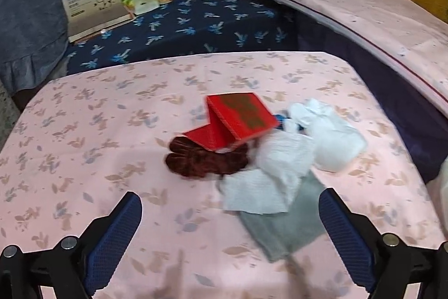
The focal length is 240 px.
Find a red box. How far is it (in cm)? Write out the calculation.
Position in the image: (239, 118)
Edges: (215, 94), (239, 145)
Span in pixels = √((239 − 215)² + (145 − 94)²) = 56 px
Real span ≈ 5.5 cm
Depth = focal length × real span ÷ span in pixels = 240 × 5.5 ÷ 56 = 23.6 cm
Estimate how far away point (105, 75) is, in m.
0.425
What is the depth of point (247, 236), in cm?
21.3
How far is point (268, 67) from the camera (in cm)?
40.5
